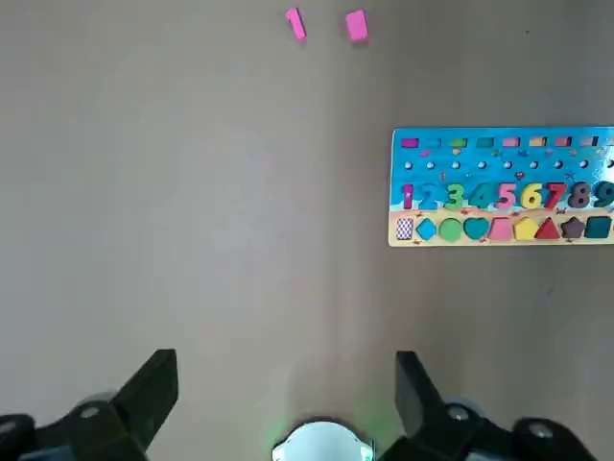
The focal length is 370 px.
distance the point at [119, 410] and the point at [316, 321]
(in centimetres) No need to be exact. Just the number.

53

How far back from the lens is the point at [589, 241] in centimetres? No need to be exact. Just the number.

58

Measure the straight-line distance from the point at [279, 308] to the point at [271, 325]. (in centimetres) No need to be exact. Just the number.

3

